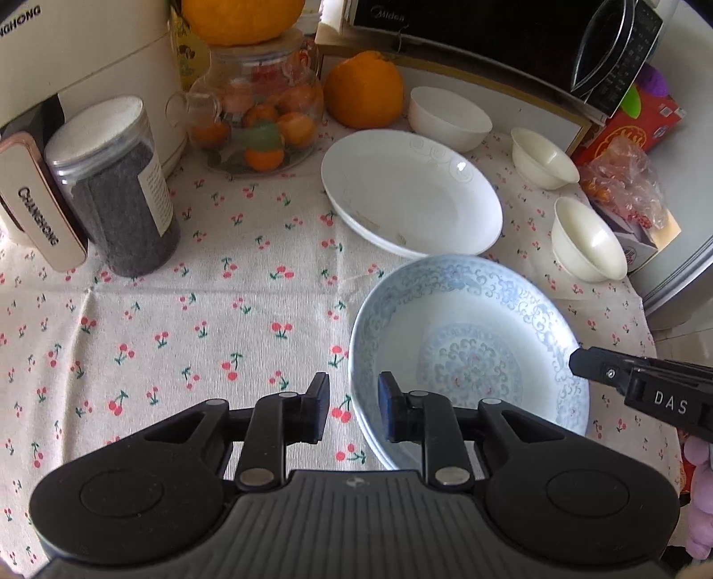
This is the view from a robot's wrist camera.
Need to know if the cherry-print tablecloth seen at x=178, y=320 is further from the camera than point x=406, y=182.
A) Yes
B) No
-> B
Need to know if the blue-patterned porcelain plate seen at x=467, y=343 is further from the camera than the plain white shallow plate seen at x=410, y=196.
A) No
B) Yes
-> A
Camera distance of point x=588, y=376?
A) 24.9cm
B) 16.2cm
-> B
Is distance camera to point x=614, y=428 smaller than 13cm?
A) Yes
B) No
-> B
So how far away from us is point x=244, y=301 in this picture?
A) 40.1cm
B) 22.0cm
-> B
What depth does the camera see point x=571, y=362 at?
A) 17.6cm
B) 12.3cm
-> A
